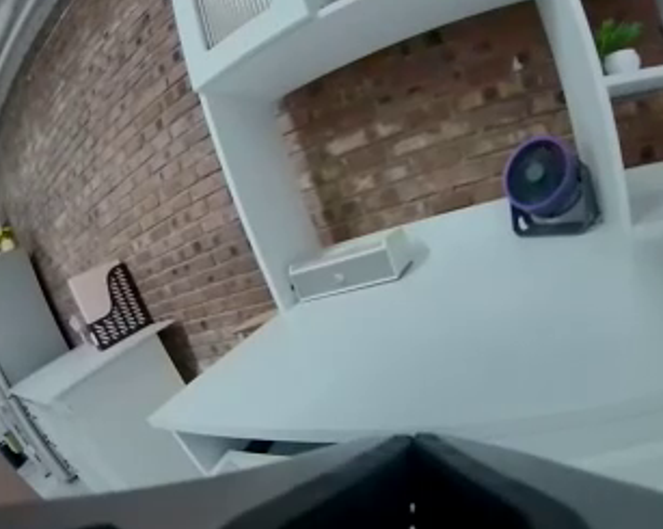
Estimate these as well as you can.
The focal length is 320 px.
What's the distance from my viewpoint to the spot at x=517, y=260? It's roughly 49.4 centimeters from the lens.
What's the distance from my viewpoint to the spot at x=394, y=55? It's roughly 74.1 centimeters from the lens.
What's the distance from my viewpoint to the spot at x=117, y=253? It's roughly 150.1 centimeters from the lens.
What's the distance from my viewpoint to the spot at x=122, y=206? It's roughly 137.8 centimeters from the lens.
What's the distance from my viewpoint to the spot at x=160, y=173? It's roughly 121.6 centimeters from the lens.
